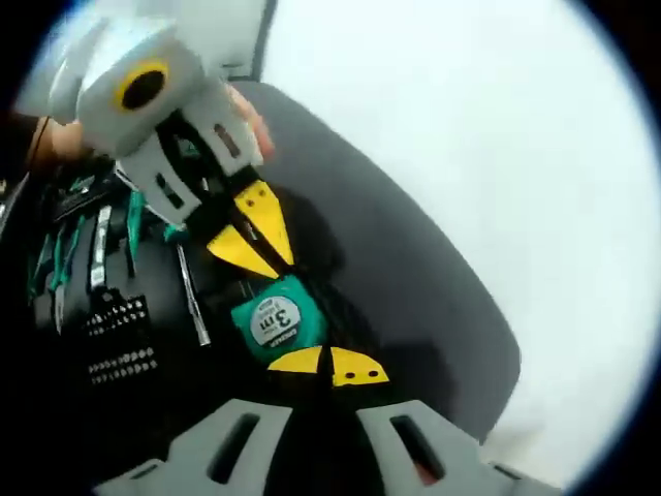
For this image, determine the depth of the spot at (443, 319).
199 millimeters.

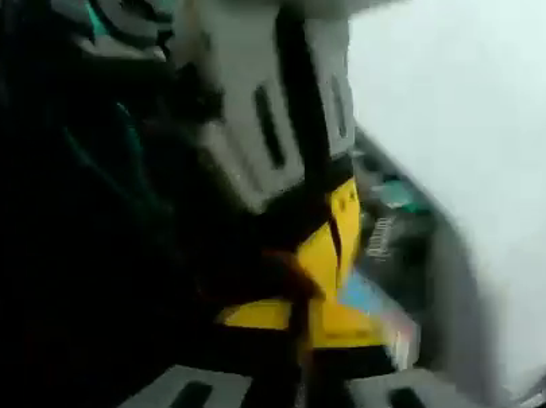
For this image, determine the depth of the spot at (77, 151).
110 millimeters.

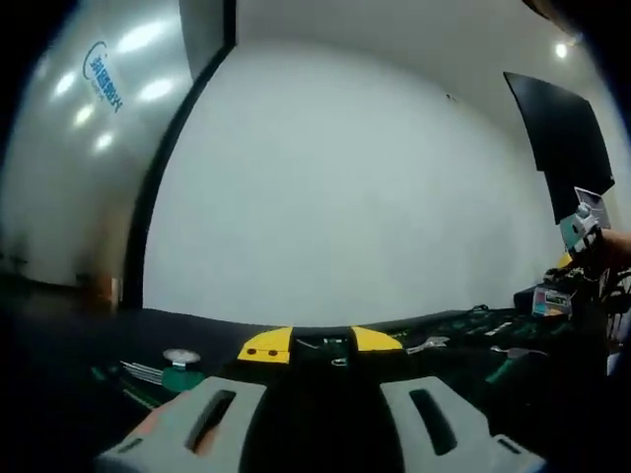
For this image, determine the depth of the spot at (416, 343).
274 millimeters.

